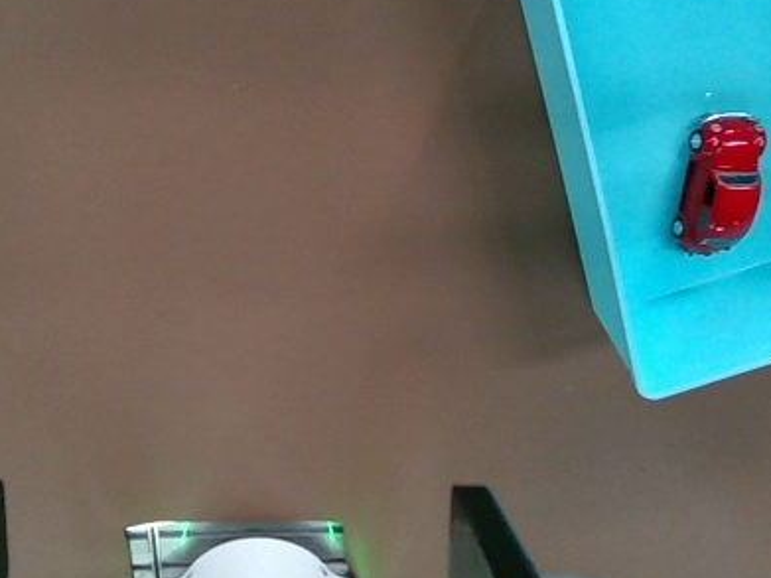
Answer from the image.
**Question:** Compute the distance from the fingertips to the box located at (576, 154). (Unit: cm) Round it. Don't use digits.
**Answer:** thirty-nine centimetres

